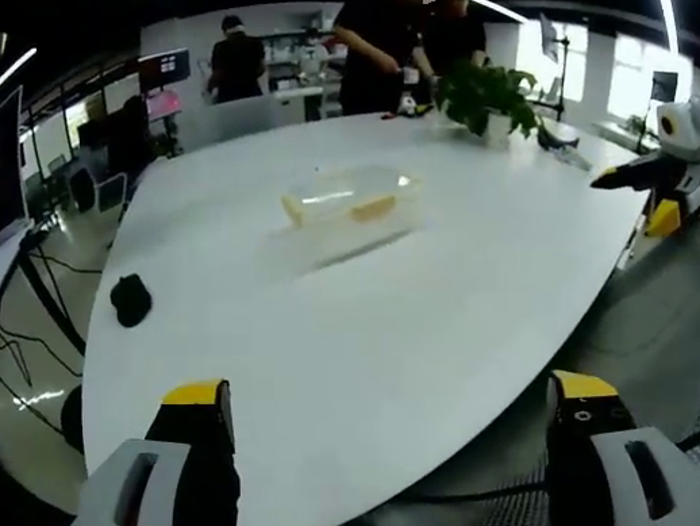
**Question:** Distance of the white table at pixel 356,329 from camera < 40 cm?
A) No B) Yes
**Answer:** B

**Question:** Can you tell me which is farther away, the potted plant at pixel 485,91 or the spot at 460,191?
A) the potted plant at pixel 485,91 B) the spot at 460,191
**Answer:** A

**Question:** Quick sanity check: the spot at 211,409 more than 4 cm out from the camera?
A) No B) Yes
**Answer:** B

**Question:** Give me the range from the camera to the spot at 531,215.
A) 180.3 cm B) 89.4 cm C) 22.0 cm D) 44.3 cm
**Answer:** D

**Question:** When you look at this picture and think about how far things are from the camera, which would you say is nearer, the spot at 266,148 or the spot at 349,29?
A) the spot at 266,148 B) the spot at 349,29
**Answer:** A

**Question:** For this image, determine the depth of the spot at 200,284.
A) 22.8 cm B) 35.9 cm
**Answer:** B

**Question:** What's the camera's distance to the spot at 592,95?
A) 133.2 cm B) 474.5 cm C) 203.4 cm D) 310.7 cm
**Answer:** D

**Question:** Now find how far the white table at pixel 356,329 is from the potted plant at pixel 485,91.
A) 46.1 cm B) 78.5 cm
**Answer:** B

